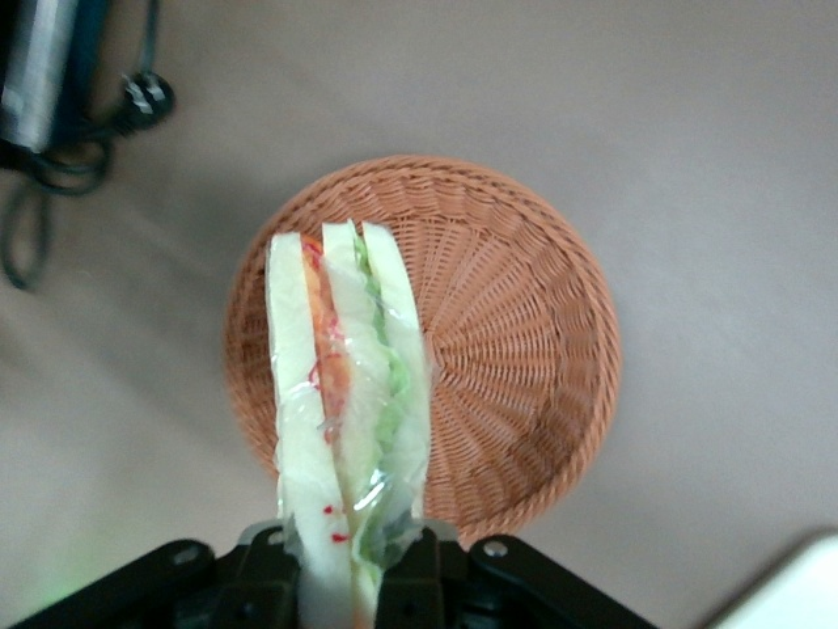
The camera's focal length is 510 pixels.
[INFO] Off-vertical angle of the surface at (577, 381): 29°
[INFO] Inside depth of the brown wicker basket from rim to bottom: 41 millimetres
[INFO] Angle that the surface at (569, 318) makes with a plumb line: 28°
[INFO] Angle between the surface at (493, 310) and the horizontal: 3°
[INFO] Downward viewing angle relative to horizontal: 79°
